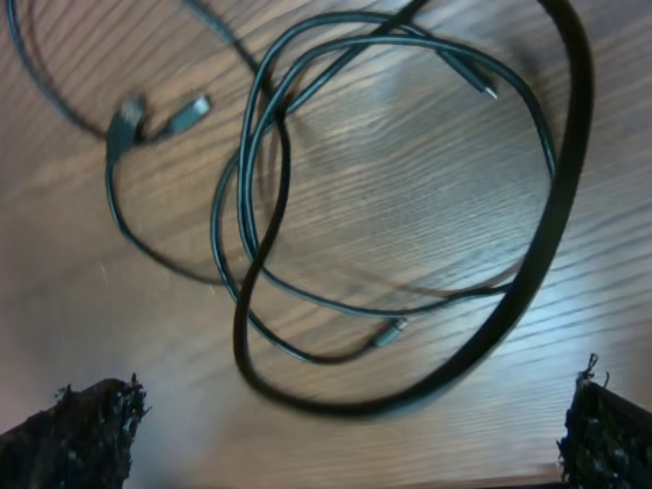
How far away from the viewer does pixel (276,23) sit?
0.225 metres

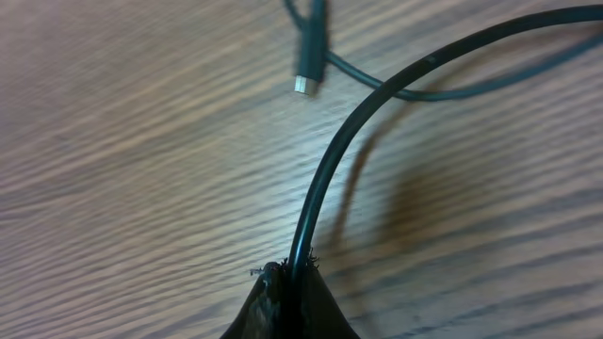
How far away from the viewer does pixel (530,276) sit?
0.114 metres

